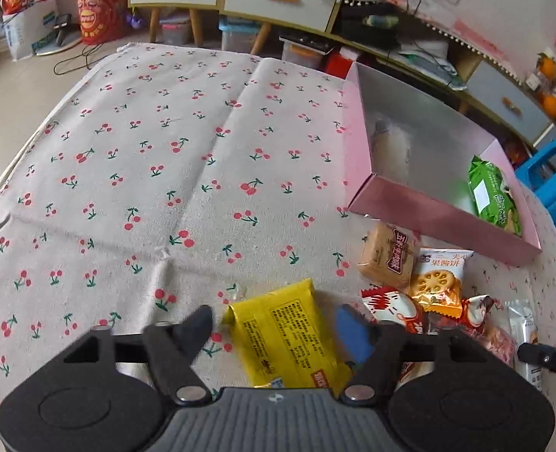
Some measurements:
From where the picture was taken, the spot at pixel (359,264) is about 196 mm away.
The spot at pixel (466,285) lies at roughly 224 mm from the camera.
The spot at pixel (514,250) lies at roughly 231 mm from the camera.
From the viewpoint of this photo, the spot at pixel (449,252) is 203 mm away.
